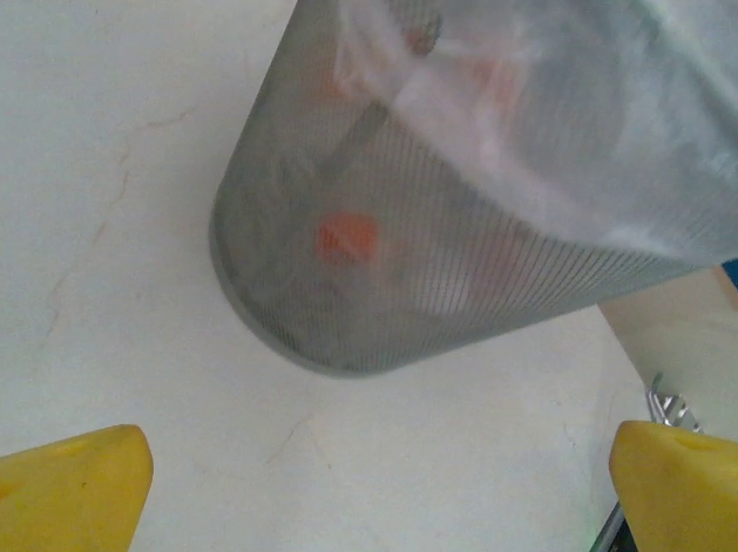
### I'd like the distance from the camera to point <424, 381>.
382mm

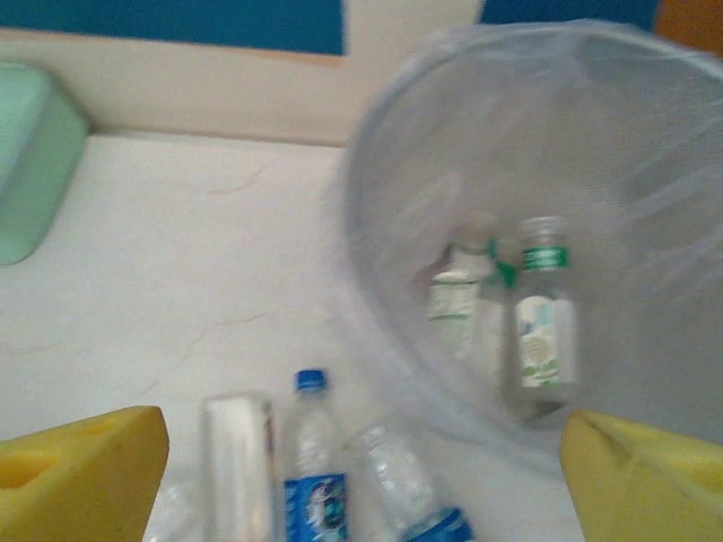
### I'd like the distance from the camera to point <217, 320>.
488mm

